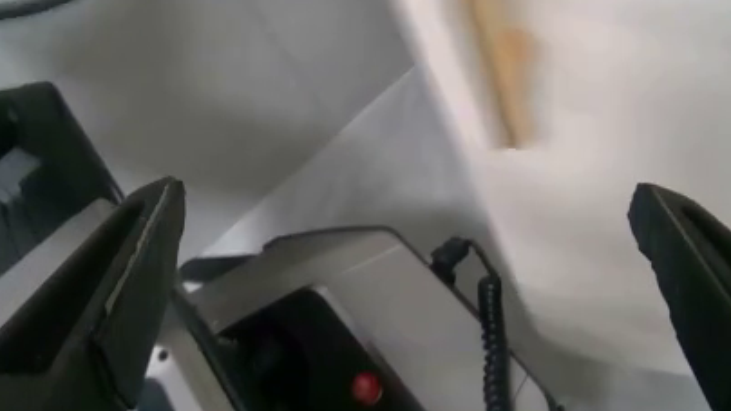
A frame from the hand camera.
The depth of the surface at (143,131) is 83.2cm.
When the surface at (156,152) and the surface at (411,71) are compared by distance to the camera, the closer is the surface at (156,152).
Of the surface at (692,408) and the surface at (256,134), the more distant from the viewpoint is the surface at (256,134).
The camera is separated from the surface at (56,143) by 60.5cm.
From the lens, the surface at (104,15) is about 70.6cm away.
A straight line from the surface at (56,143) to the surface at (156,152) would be 26.3cm long.
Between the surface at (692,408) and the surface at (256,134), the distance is 68.6cm.
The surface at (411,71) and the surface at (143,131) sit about 43.8cm from each other.
